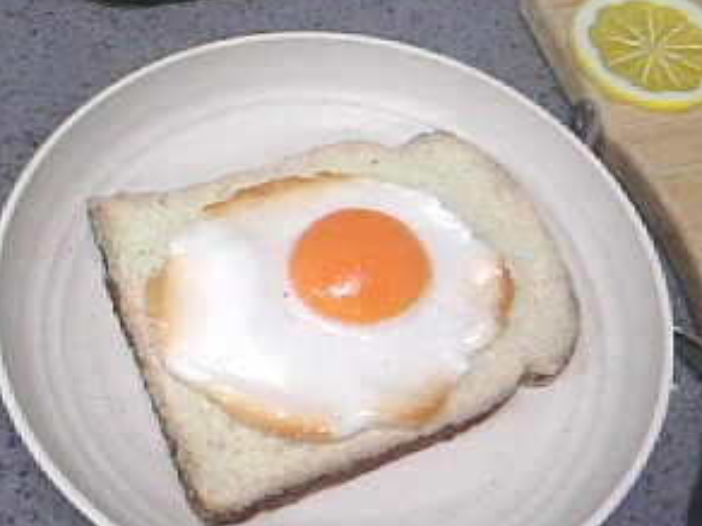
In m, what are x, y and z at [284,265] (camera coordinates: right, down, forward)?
(-0.019, 0.001, 0.342)

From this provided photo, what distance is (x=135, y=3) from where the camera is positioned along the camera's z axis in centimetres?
43.0

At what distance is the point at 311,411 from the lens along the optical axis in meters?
0.32

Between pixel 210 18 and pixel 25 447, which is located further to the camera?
pixel 210 18

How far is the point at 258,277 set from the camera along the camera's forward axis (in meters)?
0.34

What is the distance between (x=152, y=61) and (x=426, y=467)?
0.18m

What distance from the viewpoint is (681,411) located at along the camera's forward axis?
360 mm

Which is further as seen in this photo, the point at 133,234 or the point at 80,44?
the point at 80,44

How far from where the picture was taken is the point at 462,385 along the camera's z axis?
1.096 ft

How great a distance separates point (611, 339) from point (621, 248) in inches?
1.15

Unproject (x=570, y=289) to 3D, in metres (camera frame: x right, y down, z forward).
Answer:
(0.066, 0.008, 0.359)

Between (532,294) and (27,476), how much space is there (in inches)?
6.07

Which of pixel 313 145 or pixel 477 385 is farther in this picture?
pixel 313 145

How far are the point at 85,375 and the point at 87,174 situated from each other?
6.7cm

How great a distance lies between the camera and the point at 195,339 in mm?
326

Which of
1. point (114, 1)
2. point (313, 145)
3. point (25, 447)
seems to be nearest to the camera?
point (25, 447)

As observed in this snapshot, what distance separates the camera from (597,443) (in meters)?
0.34

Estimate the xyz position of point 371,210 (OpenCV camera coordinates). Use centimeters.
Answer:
(0.6, -1.6, 35.4)

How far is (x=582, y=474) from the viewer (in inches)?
13.06

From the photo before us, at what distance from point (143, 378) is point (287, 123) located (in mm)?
107

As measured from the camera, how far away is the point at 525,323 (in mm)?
350

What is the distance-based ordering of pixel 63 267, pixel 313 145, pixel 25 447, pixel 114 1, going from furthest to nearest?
pixel 114 1 → pixel 313 145 → pixel 63 267 → pixel 25 447

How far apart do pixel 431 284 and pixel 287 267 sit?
0.139 feet
